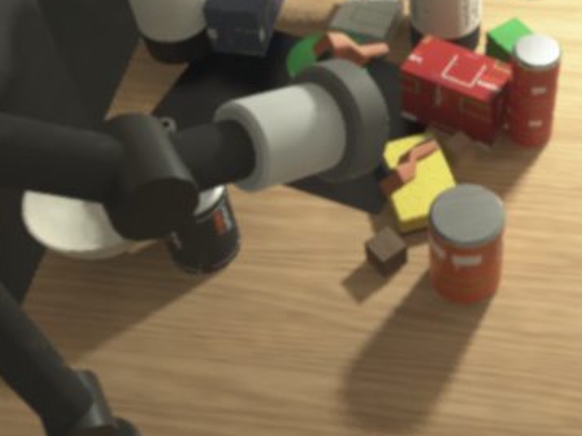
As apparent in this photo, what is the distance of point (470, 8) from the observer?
1107mm

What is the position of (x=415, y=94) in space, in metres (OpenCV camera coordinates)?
(0.140, -0.139, 1.079)

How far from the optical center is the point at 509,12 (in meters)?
1.21

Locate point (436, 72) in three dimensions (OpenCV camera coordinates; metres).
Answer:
(0.160, -0.161, 1.051)

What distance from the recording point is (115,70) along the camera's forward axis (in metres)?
2.35

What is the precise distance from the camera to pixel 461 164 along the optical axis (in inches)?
41.78

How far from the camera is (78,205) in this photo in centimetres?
109.7

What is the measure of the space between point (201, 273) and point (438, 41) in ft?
1.20

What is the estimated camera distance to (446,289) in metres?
0.95

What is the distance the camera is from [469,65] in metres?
1.05

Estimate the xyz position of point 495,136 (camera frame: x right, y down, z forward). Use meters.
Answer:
(0.231, -0.092, 1.075)

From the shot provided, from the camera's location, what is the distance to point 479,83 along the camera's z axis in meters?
1.03

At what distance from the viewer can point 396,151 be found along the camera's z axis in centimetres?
105.7
